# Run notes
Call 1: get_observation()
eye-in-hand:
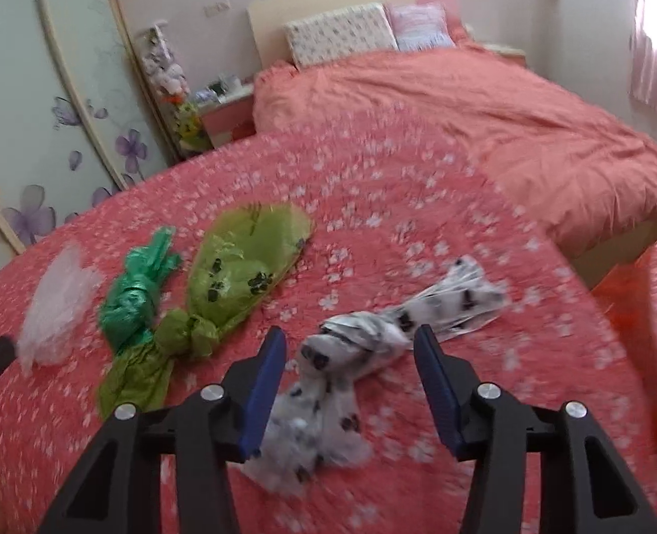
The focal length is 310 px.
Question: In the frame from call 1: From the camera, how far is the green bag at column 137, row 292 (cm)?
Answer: roughly 17.5 centimetres

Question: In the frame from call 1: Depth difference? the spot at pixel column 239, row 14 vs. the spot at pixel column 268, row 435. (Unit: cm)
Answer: roughly 143.0 centimetres

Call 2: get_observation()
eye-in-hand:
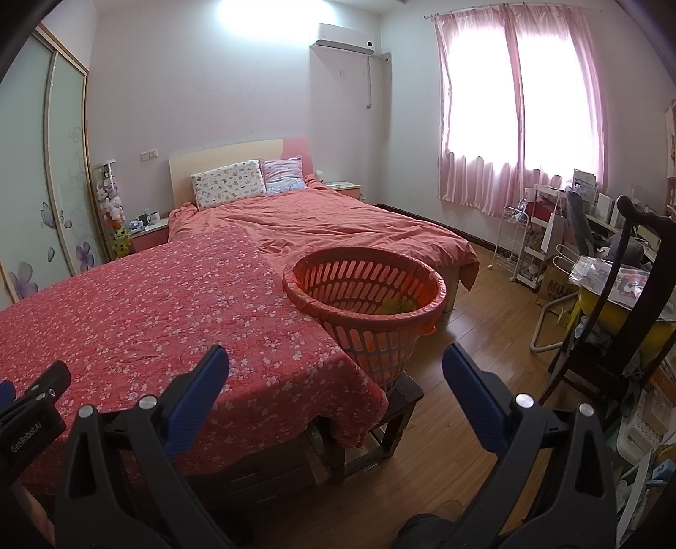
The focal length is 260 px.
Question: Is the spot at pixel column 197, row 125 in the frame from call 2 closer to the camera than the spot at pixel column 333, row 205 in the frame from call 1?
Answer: nope

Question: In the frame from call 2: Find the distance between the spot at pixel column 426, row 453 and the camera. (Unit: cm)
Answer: roughly 77.3 centimetres

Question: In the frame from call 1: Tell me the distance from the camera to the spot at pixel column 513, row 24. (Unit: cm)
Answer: roughly 169.9 centimetres

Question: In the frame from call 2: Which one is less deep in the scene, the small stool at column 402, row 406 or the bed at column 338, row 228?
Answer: the small stool

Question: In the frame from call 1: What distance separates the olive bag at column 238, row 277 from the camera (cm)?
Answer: roughly 18.4 centimetres

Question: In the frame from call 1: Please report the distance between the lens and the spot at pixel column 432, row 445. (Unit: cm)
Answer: roughly 11.1 centimetres

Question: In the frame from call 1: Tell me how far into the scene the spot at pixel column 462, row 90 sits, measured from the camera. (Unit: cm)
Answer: roughly 103.6 centimetres

